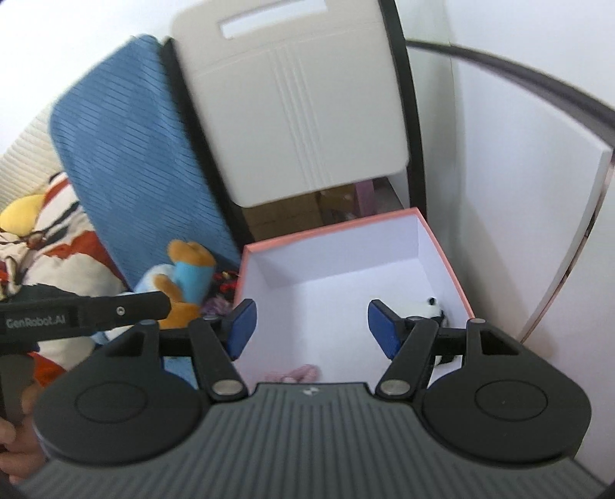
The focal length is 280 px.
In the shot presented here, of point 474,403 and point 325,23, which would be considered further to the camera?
point 325,23

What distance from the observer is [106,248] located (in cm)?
53.6

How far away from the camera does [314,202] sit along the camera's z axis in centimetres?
90.8

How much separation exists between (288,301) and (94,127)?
49.0 centimetres

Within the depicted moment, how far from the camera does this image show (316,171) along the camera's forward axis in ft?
1.401

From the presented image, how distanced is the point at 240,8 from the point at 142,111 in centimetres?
22.1

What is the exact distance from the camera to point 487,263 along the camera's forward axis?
1.375ft

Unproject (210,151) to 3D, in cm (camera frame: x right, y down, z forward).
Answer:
(-15.7, -13.4, 41.2)

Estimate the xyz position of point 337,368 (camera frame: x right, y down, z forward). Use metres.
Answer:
(0.038, 0.194, 0.391)

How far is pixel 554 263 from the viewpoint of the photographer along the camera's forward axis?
23.2 centimetres

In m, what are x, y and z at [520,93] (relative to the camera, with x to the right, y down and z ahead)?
(0.231, -0.159, 0.224)

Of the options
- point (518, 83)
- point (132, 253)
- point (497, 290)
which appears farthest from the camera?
point (132, 253)

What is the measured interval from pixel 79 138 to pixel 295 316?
53.8 cm

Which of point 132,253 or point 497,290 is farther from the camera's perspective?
point 132,253

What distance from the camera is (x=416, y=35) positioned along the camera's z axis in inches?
17.63

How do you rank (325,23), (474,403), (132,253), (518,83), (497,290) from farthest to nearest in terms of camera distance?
1. (132,253)
2. (497,290)
3. (325,23)
4. (518,83)
5. (474,403)

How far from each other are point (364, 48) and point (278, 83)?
12.9 centimetres

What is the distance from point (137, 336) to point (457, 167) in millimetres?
542

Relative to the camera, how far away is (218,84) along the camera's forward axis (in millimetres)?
353

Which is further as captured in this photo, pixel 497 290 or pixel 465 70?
pixel 497 290

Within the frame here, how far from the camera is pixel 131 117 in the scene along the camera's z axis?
0.373 m

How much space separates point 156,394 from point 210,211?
437mm

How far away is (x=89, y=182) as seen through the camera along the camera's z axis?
17.48 inches
